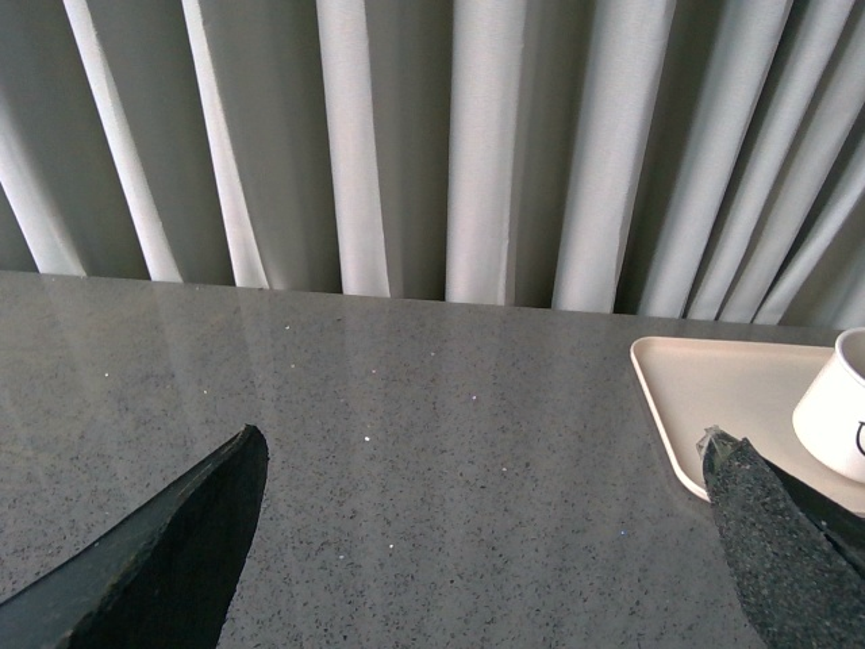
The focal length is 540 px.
the mug at (x=830, y=411) ahead of fingertips along the gripper's pointing direction = 23.3 cm.
the mug at (x=830, y=411) lateral position vs fingertips = Right: 28.4 cm.
